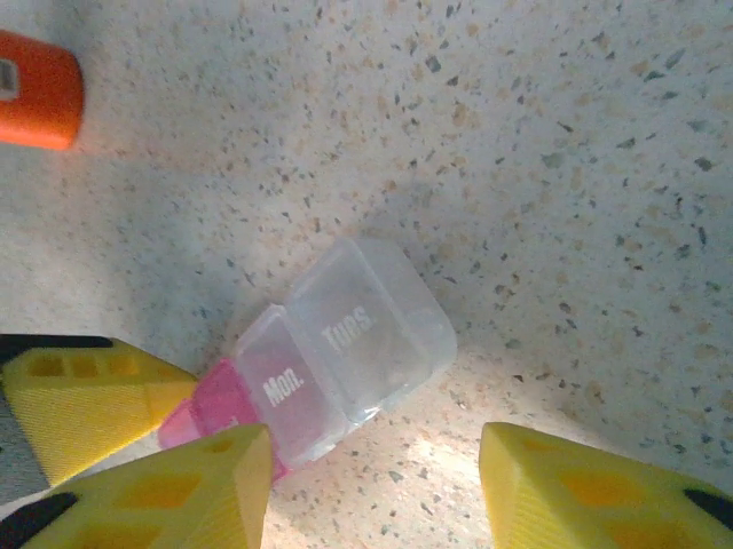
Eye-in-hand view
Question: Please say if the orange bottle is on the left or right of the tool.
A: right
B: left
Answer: B

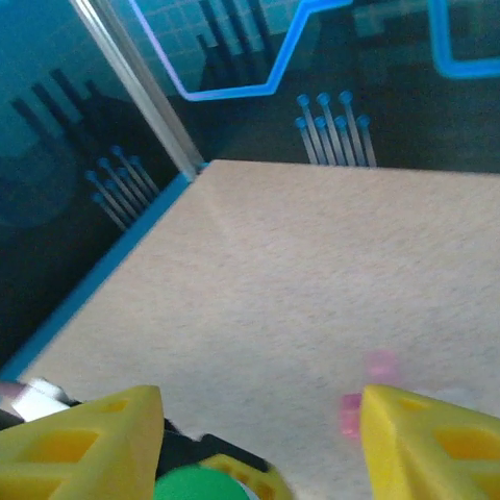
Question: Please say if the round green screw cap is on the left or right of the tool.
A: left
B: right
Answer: A

